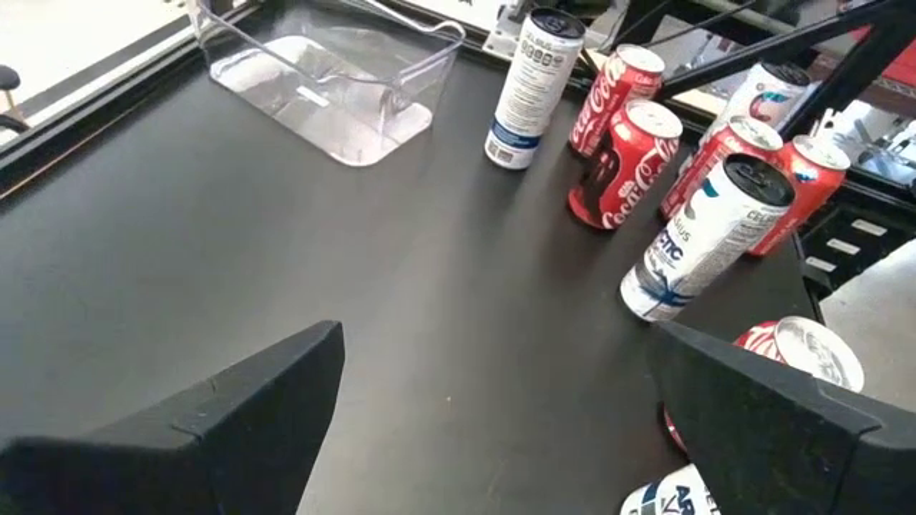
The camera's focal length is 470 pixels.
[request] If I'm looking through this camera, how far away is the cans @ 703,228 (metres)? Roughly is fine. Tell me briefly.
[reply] 0.35 metres.
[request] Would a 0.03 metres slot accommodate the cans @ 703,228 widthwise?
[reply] No
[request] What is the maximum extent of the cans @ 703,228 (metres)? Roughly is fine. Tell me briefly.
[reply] About 0.16 metres.
